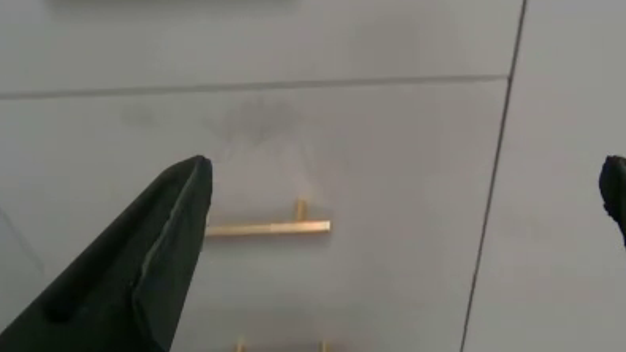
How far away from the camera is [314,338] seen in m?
0.611

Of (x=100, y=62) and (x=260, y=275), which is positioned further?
(x=260, y=275)

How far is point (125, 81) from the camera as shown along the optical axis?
36.2cm

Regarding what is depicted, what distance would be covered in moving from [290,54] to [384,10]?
0.068 meters

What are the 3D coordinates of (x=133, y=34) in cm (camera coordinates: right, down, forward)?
(-11.0, -8.9, 33.8)

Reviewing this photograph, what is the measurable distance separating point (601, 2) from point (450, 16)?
97 mm

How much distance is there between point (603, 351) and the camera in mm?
652

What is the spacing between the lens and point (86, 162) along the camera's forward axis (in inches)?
16.28

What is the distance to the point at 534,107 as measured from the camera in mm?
370

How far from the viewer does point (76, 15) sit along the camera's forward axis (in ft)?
1.079

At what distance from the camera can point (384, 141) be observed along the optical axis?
397 millimetres

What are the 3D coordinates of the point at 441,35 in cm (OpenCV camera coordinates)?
(8.5, -9.2, 33.3)

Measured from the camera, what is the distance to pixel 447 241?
1.576 feet

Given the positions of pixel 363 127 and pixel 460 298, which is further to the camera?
pixel 460 298

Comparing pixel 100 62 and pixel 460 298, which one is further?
pixel 460 298

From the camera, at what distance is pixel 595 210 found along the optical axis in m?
0.448

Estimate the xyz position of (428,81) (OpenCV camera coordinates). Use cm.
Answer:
(8.2, -6.7, 35.9)

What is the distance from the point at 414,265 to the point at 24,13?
374 mm

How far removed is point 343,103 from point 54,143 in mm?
213

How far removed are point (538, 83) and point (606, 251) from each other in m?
0.240

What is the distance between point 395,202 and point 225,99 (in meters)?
0.169
